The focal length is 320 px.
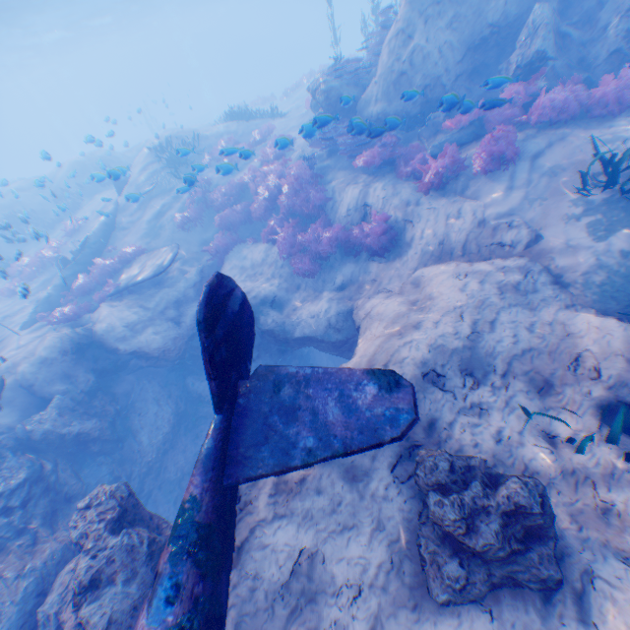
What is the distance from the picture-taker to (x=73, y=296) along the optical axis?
1337 cm

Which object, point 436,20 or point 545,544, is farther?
point 436,20

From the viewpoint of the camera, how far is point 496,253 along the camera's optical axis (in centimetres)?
770

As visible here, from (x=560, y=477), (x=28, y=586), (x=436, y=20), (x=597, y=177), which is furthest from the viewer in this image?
(x=436, y=20)

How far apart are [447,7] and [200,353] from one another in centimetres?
1518

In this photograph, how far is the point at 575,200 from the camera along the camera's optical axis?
7.11 metres

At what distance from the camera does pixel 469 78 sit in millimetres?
11359

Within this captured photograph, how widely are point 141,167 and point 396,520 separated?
21379 mm

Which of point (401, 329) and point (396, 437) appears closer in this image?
point (396, 437)

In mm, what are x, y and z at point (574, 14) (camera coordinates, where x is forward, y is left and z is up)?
(10102, -8318, 9644)

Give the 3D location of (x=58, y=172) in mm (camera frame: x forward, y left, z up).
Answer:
(23328, 18991, 10534)

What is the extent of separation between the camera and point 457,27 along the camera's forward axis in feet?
35.2

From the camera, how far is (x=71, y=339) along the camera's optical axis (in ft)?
35.1

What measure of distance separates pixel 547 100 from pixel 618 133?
1932 mm

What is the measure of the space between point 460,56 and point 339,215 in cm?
681

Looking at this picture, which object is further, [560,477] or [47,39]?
[47,39]

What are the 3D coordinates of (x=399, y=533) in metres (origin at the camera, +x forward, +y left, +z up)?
(4.25, -1.14, -2.94)

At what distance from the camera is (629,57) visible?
8930mm

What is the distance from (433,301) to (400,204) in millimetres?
4370

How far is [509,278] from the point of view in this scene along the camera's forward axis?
259 inches

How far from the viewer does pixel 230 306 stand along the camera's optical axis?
4.79 m

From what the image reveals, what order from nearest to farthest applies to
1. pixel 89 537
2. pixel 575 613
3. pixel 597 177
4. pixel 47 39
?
pixel 575 613
pixel 89 537
pixel 597 177
pixel 47 39

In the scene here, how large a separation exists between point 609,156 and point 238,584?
33.6 feet
